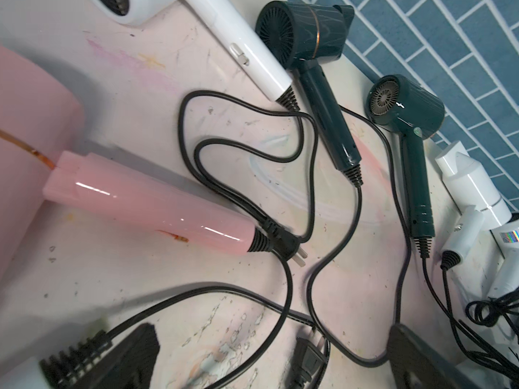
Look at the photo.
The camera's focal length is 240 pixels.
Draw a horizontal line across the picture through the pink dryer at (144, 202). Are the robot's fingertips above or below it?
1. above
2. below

2

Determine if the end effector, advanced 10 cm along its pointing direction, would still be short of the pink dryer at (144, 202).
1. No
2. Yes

1

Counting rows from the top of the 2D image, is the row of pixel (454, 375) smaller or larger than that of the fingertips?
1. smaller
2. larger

2

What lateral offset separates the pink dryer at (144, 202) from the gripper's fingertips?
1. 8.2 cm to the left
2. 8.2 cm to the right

1

